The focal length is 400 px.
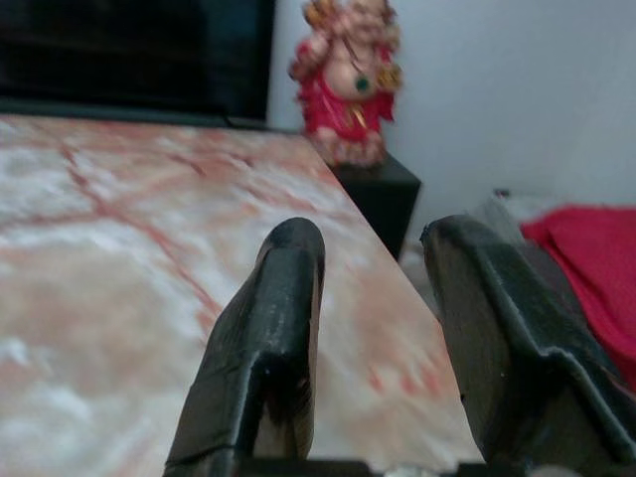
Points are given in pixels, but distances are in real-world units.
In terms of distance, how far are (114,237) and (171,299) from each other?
4.12 inches

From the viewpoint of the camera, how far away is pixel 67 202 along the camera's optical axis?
1.348ft

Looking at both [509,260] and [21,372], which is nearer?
[509,260]

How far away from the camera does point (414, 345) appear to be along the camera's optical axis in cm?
31.7

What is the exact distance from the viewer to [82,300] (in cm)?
29.7

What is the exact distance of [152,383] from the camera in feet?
0.821

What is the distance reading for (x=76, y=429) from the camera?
8.58 inches

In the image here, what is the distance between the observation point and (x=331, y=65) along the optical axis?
3.234ft

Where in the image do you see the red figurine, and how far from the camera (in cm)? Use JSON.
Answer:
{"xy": [347, 80], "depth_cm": 99.1}

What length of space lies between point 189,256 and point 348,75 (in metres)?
0.770

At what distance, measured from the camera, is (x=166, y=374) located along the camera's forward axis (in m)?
0.257

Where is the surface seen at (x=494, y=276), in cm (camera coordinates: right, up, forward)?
(3.0, -0.7, 6.8)

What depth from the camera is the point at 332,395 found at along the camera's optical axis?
0.264 m

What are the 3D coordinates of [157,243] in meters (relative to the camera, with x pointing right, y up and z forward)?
(-0.150, -0.009, 0.373)

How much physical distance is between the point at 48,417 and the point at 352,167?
0.892m

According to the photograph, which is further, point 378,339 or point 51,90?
point 51,90

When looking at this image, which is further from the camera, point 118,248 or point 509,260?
point 118,248

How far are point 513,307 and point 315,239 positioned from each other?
41 millimetres
